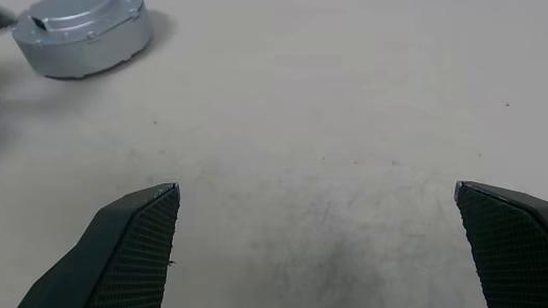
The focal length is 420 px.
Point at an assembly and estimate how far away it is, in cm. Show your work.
Pixel: (84, 27)
Edge pixels: (21, 50), (146, 9)
Apparent size = √((146 - 21)² + (50 - 9)²) = 132 px
Actual size ≈ 7.9 cm
Distance from the camera = focal length · actual size / apparent size = 420 · 7.9 / 132 = 25.1 cm
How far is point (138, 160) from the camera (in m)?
0.201
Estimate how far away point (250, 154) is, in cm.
19.4
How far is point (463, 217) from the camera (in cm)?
10.0
